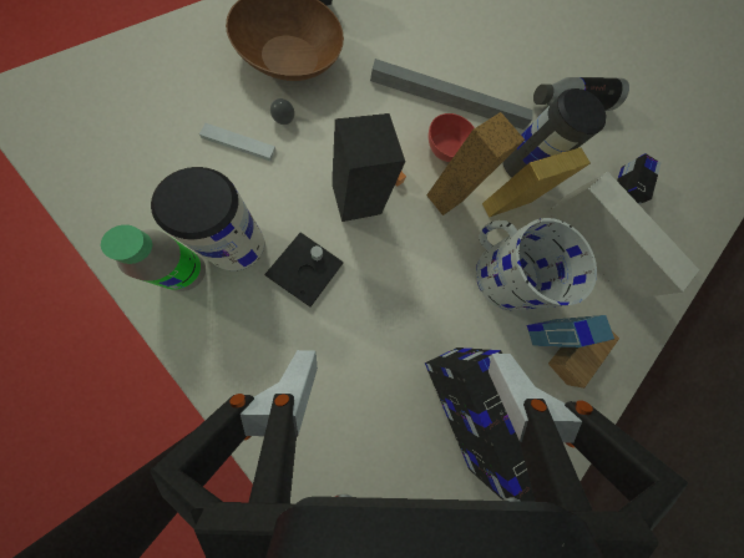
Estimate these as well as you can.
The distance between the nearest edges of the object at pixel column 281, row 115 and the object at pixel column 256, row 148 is 3.4 centimeters.
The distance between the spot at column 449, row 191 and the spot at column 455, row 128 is 13.9 centimeters.
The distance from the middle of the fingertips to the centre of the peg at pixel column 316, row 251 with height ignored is 11.9 centimeters.
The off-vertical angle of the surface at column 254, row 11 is 40°.
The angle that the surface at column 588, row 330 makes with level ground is 0°.
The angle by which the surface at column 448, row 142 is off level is 1°.
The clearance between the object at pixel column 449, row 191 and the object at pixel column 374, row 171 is 7.3 centimeters.
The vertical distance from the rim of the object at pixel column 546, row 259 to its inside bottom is 8.7 centimeters.
